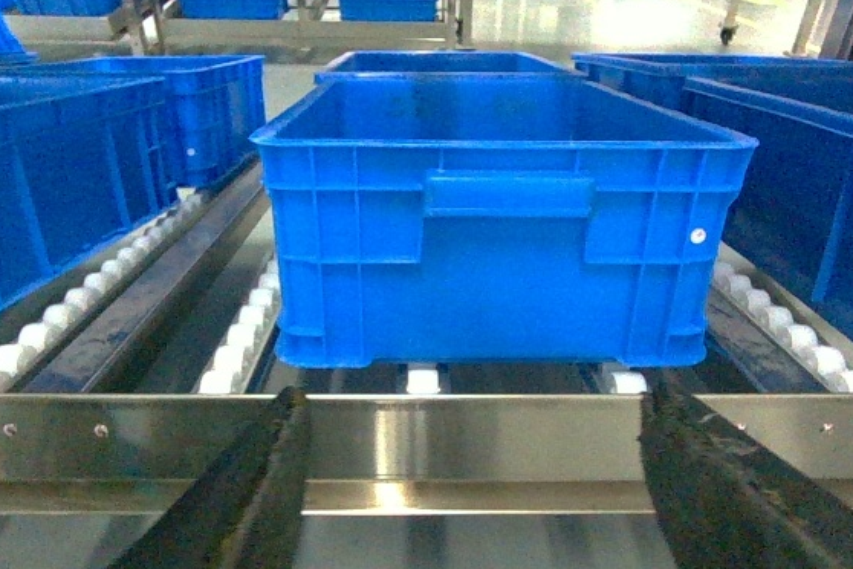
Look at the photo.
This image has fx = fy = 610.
Q1. Determine if the end effector, advanced 60cm along its pointing direction, would still be short of the crates seen at (500,216).
A1. nope

Q2. What lateral correction lines the TCP up with the crates seen at (500,216) in centimeters? Tell me briefly.
A2. Close to 3.6cm to the right.

